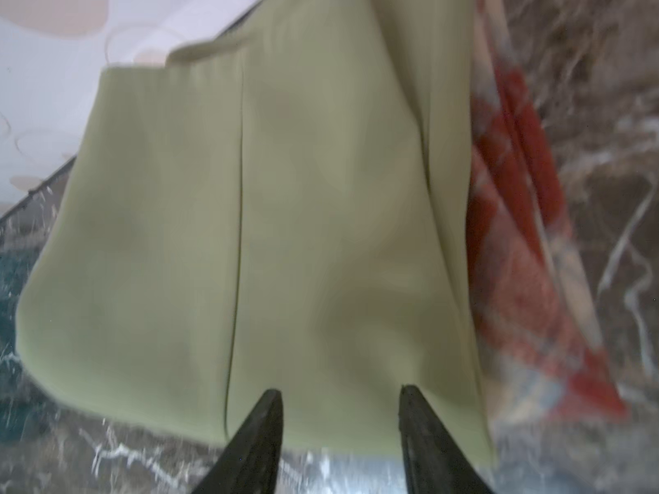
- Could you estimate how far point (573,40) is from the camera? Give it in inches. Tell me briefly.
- Point (573,40) sits about 4.8 inches away.
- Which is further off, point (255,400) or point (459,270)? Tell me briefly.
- I'd go with point (255,400).
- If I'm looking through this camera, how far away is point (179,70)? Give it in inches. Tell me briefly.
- It's 5.7 inches away.
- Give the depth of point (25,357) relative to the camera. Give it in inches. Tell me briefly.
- Maybe 5.2 inches.
